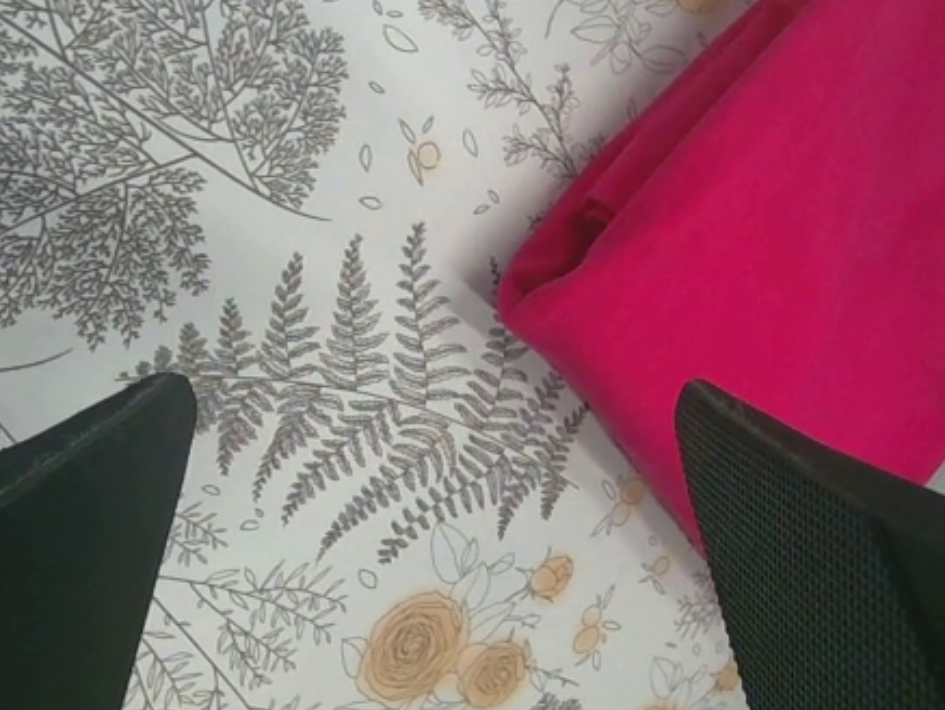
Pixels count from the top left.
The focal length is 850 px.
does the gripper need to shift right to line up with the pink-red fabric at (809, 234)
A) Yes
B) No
A
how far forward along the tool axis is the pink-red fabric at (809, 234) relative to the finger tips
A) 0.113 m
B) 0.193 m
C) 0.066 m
A
